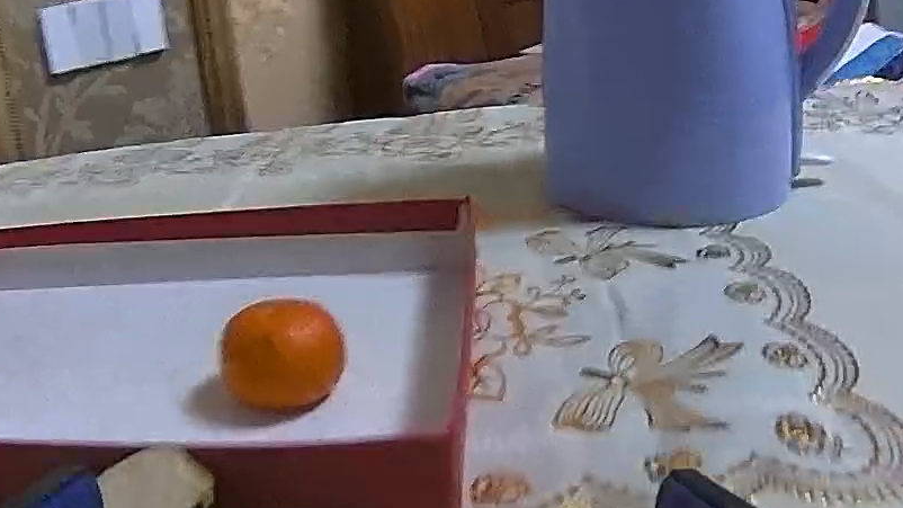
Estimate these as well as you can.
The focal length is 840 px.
Swinging the camera to the left, is the blue kettle lost from view earlier or later than the middle of the current shot? -> earlier
If this photo were printed on thin paper and viewed through the back against a light, would the small orange at column 279, row 346 appear to the right or left of the blue kettle? -> right
Which one is the better candidate to be covered up by placing the other over it, the blue kettle or the small orange at column 279, row 346? -> the small orange
Which one is the better candidate to cover up the other by being placed over it, the blue kettle or the small orange at column 279, row 346? -> the blue kettle
